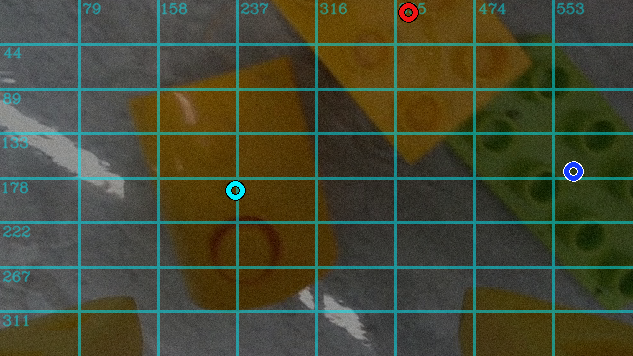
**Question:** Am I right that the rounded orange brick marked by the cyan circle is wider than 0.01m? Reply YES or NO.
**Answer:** YES.

